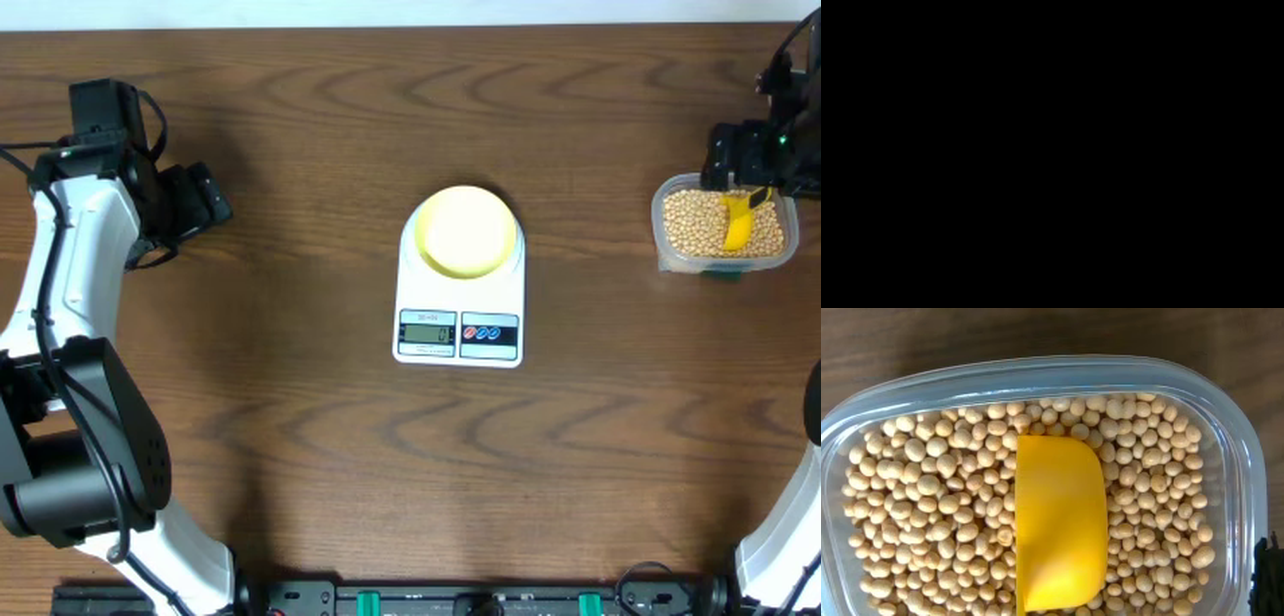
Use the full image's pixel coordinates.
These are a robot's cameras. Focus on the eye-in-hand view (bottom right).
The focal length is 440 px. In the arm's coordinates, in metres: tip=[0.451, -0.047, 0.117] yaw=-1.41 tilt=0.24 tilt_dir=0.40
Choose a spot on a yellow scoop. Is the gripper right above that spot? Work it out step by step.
Yellow scoop: at (1062, 521)
Spot straight below the gripper: (1028, 518)
Gap right in the picture ≈ 0.012 m
Gap up in the picture ≈ -0.001 m
Picture right, in the arm's axes = (cos(yaw), sin(yaw)) = (cos(-1.41), sin(-1.41)) = (0.160, -0.987)
Picture up, in the arm's axes = (-sin(yaw), cos(yaw)) = (0.987, 0.160)
Move = gap right * picture right + gap up * picture up = 0.012 * (0.160, -0.987) + (-0.001) * (0.987, 0.160) = (0.001, -0.012) m
New position = tip + move = (0.451, -0.047) + (0.001, -0.012) = (0.452, -0.059) m
Distance to move = sqrt(0.001^2 + (-0.012)^2) = 0.012 m
Lined up (within 0.02 m)? 0.012 < 0.02, so yes
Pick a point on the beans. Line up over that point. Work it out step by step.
Beans: at (930, 528)
Spot straight below the gripper: (1028, 518)
Gap right in the picture ≈ -0.037 m
Gap up in the picture ≈ -0.009 m
Picture right, in the arm's axes = (cos(yaw), sin(yaw)) = (cos(-1.41), sin(-1.41)) = (0.160, -0.987)
Picture up, in the arm's axes = (-sin(yaw), cos(yaw)) = (0.987, 0.160)
Move = gap right * picture right + gap up * picture up = -0.037 * (0.160, -0.987) + (-0.009) * (0.987, 0.160) = (-0.015, 0.035) m
New position = tip + move = (0.451, -0.047) + (-0.015, 0.035) = (0.436, -0.012) m
Distance to move = sqrt((-0.015)^2 + 0.035^2) = 0.038 m
Lined up before moving (within 0.02 m)? 0.038 >= 0.02, so no
